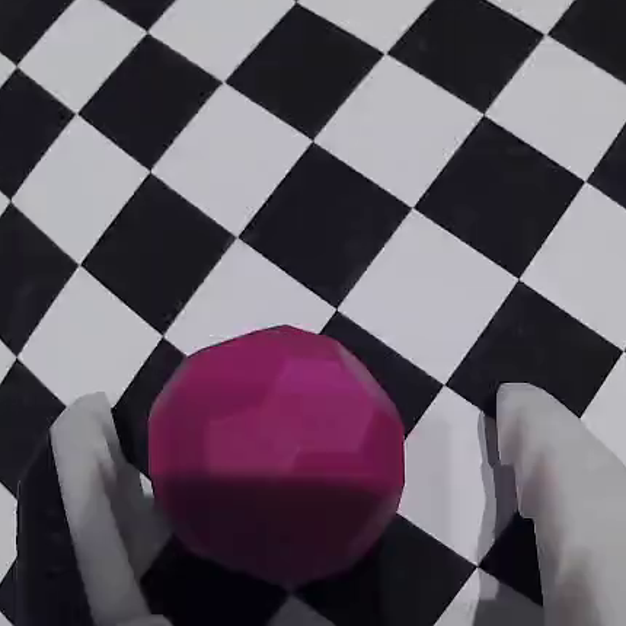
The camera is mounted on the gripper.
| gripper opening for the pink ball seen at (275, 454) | 1.3in. |
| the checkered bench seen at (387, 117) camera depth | 5.2in. |
